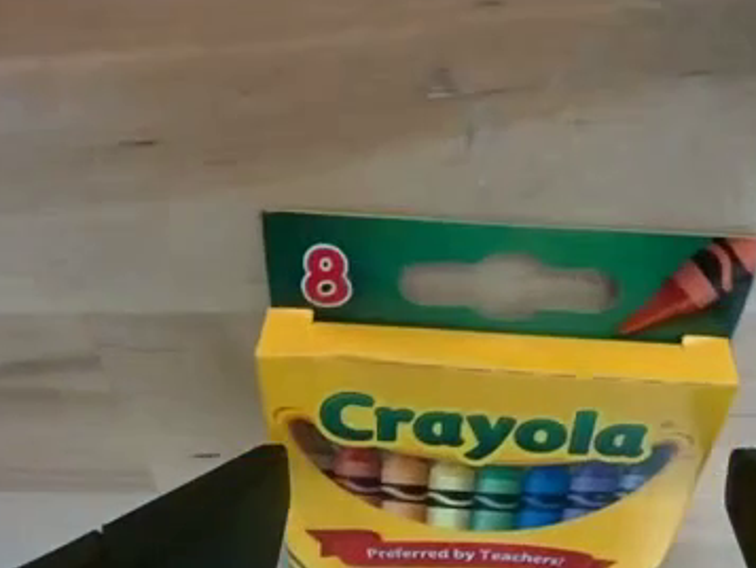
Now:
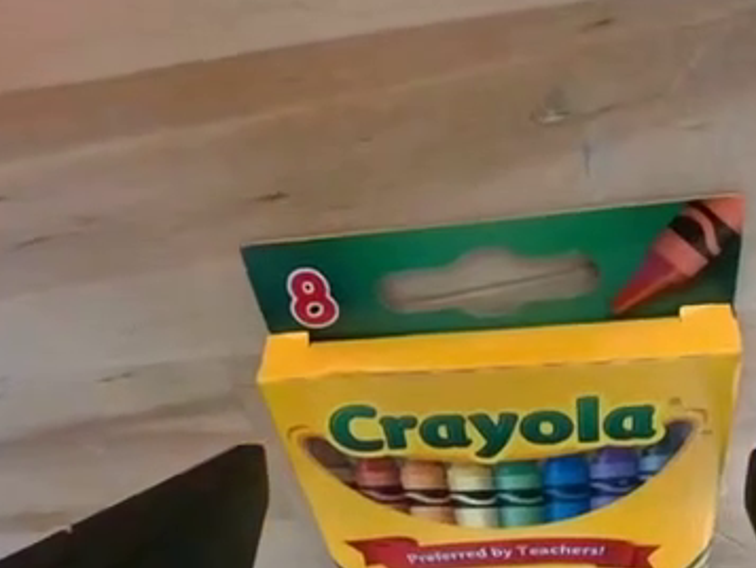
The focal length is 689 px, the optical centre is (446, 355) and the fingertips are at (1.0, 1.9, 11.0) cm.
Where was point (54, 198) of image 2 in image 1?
out of view
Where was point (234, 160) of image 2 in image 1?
[105, 98]
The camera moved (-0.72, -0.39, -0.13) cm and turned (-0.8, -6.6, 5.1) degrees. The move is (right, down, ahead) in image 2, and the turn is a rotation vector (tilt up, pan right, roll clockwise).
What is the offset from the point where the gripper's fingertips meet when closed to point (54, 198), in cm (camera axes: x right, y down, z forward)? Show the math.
In image 1: out of view, so can't triangulate
Depth ≈ 9.4 cm
Right of the camera = (x − centre x) × depth ÷ focal length = (54 − 446) × 9.4 ÷ 689 = -5.3 cm
Down from the camera = (y − centre y) × depth ÷ focal length = (198 − 355) × 9.4 ÷ 689 = -2.1 cm
Offset = (right, down, depth) − fingertips = (-5.3, -2.1, 9.4) − (1.0, 1.9, 11.0) = (-6.3, -4.0, -1.6) cm
Is that point where the fingertips would close? no
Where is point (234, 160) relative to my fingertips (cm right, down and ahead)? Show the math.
In image 1: (105, 98)
Lens distortion: small
With the camera's turn undone = (105, 98) rotated by (0.8, 6.6, -5.1) degrees = (177, 127)
Parallax in x = 177 − 234 = -57 px
Pixels from centre = 177 − 446 = -269 px
Depth = (focal length × move right − pixels from centre × move ahead) ÷ parallax = (689 × (-0.72) − (-269) × (-0.13)) ÷ (-57) = (-496.08 − 34.97) ÷ (-57) = -531.05 ÷ (-57) = 9.3 cm
Right of the camera = (x − centre x) × depth ÷ focal length = (234 − 446) × 9.3 ÷ 689 = -2.9 cm
Down from the camera = (y − centre y) × depth ÷ focal length = (160 − 355) × 9.3 ÷ 689 = -2.6 cm
Offset = (right, down, depth) − fingertips = (-2.9, -2.6, 9.3) − (1.0, 1.9, 11.0) = (-3.9, -4.5, -1.7) cm
Is that point where the fingertips would close? no
